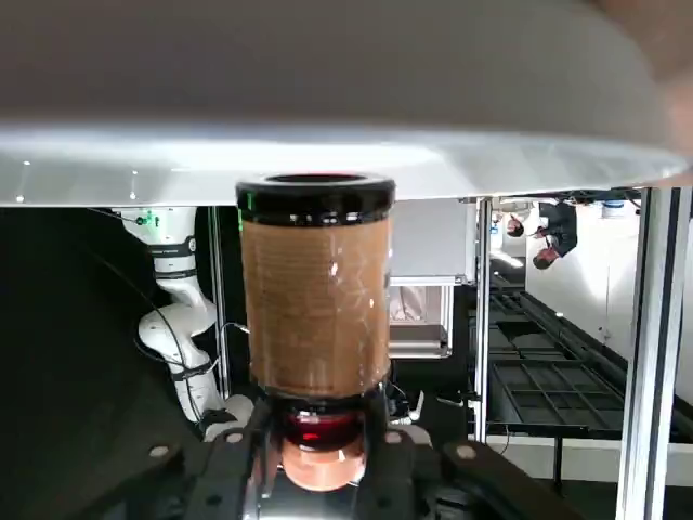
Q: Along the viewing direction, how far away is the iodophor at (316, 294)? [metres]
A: roughly 0.104 m
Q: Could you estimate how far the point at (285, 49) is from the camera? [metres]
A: roughly 0.057 m
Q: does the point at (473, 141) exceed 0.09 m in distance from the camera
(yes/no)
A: no
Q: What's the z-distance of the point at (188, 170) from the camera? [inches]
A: roughly 7.2 in
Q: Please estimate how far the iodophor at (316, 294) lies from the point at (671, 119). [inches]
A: roughly 3.3 in
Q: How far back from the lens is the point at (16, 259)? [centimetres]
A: roughly 89.7 cm
